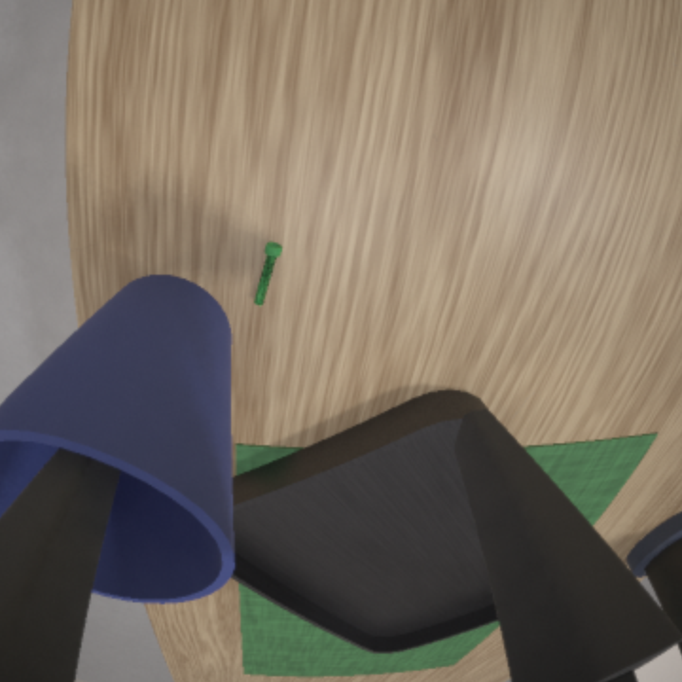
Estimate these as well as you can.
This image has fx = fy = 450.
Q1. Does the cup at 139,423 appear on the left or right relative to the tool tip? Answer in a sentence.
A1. For alignment with the cup at 139,423, the direction of travel is left.

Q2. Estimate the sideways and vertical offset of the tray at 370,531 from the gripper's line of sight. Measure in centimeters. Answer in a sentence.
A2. Aligning the claw with the tray at 370,531 in the gripper's own frame takes 4.8 cm to the right and 16.2 cm down.

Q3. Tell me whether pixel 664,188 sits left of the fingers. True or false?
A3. False

